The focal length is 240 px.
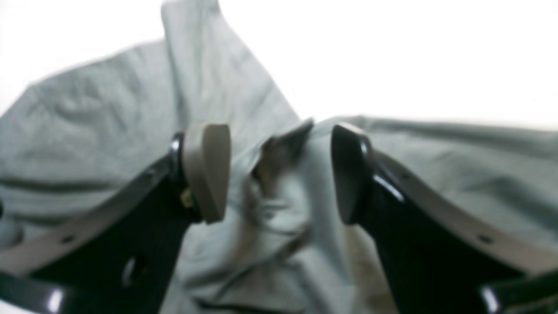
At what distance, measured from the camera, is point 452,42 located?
8.45 inches

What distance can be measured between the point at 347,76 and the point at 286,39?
0.069 m

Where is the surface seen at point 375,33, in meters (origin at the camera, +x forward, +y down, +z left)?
(0.222, -0.116, -0.090)

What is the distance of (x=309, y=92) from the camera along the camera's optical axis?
214 mm

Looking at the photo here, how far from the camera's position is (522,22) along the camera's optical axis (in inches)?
8.39

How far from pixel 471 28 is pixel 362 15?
9.8 centimetres

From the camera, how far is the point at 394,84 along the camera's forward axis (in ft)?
0.687

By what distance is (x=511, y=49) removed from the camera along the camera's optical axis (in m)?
0.208

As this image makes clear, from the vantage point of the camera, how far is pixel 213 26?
23.9cm

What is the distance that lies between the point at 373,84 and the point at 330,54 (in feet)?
0.160

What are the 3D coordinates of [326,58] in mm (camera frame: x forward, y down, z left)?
(221, -92, -43)

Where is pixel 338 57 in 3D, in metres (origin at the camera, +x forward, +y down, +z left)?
(0.220, -0.092, -0.054)

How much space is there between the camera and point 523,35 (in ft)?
0.688

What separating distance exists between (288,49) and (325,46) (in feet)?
0.114

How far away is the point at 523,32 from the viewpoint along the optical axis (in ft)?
0.691

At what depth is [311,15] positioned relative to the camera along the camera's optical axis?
0.764 feet
